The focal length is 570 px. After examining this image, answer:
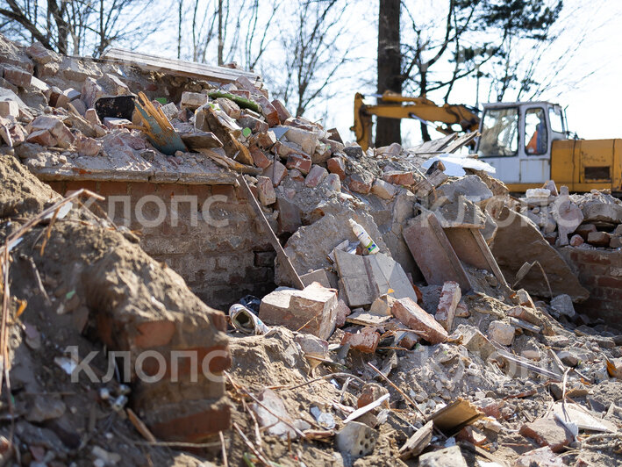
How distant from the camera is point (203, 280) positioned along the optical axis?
5.32m

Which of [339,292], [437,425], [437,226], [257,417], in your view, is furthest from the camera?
[437,226]

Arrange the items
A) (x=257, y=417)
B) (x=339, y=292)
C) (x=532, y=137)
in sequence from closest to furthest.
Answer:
(x=257, y=417), (x=339, y=292), (x=532, y=137)

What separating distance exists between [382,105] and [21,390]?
36.1ft

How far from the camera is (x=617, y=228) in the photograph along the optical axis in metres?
8.22

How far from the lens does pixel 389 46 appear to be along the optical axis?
14994mm

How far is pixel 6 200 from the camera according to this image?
2.77 metres

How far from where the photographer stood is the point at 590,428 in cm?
430

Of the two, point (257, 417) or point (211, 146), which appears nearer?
point (257, 417)

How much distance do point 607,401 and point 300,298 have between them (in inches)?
110

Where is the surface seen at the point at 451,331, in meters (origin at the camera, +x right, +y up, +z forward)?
(1.36, -0.95, 5.51)

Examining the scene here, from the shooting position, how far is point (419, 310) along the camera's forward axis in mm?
5177

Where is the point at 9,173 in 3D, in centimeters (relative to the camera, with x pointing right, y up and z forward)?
(-165, 33, 316)

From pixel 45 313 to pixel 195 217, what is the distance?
2831 mm

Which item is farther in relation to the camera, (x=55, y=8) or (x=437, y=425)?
(x=55, y=8)

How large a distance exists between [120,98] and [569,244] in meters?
6.62

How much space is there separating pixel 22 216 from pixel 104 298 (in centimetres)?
74

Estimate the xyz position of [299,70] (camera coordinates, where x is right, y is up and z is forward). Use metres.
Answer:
(-0.32, 4.54, 15.99)

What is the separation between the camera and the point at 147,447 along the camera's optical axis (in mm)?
2251

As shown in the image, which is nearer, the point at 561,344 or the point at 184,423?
the point at 184,423

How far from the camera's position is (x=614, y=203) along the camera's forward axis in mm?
8507

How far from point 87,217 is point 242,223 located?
8.79 ft

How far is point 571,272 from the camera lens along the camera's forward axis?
8132 mm
